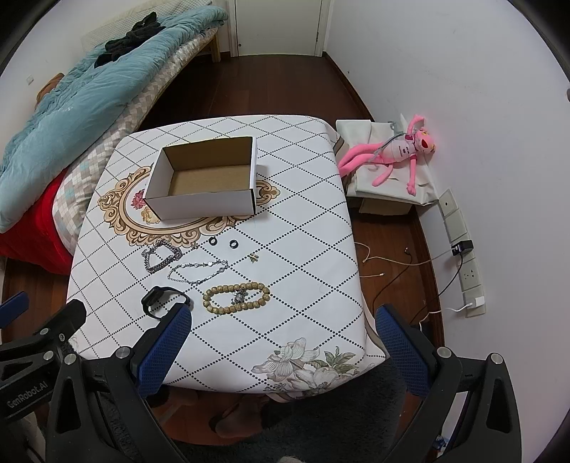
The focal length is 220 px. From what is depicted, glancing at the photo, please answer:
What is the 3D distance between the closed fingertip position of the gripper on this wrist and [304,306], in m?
0.18

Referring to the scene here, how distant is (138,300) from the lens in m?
0.29

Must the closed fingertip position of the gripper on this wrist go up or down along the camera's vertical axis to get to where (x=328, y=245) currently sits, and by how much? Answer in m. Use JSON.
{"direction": "up", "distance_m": 0.031}

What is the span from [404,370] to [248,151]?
1.264 ft

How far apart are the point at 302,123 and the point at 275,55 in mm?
1985

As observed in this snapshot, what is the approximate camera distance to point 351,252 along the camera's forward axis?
338 millimetres

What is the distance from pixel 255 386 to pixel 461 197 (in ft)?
2.50

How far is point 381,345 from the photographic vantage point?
0.30m

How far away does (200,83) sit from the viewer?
52.02 inches

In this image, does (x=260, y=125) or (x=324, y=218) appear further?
(x=260, y=125)

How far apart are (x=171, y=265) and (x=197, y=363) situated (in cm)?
15.6

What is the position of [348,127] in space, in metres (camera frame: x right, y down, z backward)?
(0.278, -0.487, -0.813)

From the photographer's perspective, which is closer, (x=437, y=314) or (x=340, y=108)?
(x=437, y=314)

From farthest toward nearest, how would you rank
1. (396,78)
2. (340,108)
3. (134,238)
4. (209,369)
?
(340,108) > (396,78) > (134,238) > (209,369)

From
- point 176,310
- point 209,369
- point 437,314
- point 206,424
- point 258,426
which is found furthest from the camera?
point 437,314

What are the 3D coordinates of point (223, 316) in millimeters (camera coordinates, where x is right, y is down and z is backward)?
(-85, 106, -292)

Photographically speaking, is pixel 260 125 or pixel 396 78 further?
pixel 396 78

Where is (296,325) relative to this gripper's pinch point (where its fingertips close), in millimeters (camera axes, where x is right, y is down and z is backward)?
(18, 80, -163)

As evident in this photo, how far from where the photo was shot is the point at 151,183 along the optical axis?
30.4 centimetres

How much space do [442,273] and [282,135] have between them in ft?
2.35

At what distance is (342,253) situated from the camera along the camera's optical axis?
33.6 cm

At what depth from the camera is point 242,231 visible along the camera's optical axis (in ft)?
1.13

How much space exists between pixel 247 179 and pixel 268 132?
0.15 metres

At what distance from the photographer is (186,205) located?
31.6cm

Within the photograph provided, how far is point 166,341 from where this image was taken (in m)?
0.08

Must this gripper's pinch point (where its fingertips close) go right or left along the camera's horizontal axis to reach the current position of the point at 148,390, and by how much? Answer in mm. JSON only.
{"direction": "left", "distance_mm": 52}

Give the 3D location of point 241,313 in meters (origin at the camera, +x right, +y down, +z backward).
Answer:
(-0.058, 0.100, -0.296)
